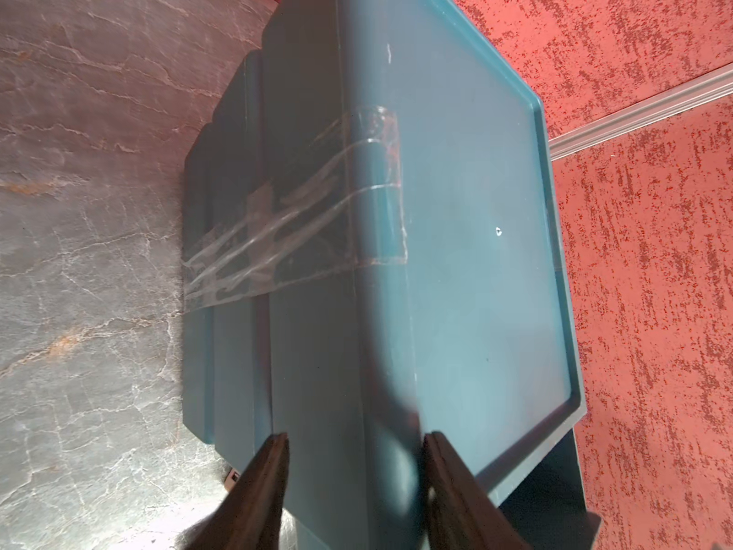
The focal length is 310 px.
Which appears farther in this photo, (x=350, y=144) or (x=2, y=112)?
(x=2, y=112)

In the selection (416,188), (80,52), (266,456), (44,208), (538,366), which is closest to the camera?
(266,456)

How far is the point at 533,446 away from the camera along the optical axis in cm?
15.3

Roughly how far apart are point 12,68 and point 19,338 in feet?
0.557

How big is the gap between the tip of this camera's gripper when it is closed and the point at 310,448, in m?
0.016

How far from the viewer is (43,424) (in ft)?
0.616

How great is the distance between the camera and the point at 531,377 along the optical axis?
170 millimetres

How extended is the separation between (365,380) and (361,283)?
0.025 metres

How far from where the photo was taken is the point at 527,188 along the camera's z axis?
19.7cm

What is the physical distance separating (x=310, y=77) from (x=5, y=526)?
0.944 feet

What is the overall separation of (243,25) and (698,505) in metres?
0.913

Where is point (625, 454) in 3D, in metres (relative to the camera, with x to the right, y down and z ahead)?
(0.474, 0.309, 0.585)

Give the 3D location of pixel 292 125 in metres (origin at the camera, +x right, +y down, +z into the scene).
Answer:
(-0.030, -0.056, 0.123)

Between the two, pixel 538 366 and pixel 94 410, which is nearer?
pixel 538 366

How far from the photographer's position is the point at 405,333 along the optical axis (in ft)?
0.299

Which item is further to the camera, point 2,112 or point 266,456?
point 2,112

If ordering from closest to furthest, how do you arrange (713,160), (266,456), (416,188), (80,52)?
(266,456)
(416,188)
(80,52)
(713,160)

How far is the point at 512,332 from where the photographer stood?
0.526 feet

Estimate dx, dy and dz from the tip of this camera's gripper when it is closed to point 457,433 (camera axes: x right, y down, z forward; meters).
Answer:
(0.038, 0.007, 0.024)

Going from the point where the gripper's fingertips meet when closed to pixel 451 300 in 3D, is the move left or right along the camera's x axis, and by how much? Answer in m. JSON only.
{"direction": "right", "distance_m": 0.037}

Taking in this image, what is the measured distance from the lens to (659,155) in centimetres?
59.1

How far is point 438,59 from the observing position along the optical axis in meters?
0.139

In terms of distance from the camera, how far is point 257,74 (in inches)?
5.87

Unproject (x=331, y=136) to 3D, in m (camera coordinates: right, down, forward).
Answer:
(-0.012, -0.043, 0.103)

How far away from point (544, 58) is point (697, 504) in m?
0.708

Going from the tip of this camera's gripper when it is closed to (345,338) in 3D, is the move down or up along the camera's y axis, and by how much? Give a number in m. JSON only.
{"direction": "up", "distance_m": 0.032}

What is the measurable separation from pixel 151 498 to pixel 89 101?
28.2 centimetres
